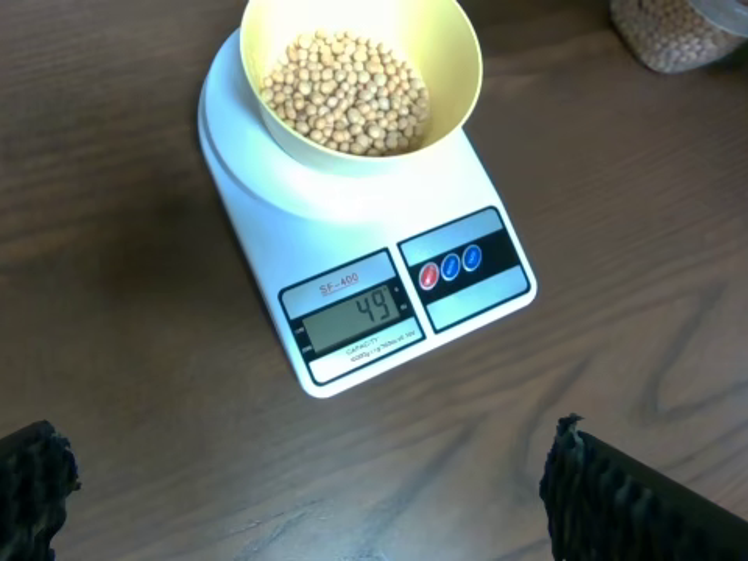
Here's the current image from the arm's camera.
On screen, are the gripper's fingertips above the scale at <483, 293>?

no

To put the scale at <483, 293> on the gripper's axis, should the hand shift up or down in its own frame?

down

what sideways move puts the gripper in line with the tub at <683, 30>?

right: 24.3 centimeters

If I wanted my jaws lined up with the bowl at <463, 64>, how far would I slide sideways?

right: 7.8 centimeters

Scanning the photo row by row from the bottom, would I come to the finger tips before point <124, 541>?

no

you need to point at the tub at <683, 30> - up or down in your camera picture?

up

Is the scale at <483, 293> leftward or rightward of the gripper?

right

